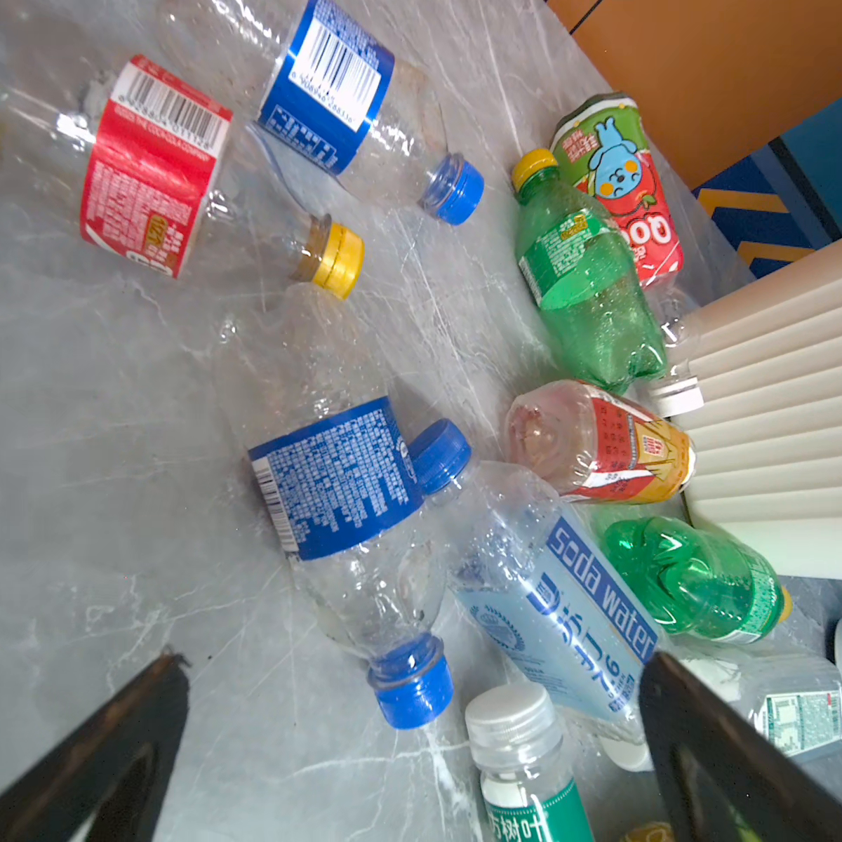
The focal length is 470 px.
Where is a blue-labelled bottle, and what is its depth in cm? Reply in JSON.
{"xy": [303, 387], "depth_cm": 15.8}
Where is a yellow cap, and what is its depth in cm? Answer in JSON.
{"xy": [537, 159], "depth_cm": 31.3}
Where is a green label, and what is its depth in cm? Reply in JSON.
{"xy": [551, 258], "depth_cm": 28.7}
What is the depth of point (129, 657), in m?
0.163
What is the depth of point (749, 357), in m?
0.322
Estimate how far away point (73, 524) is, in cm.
16.2
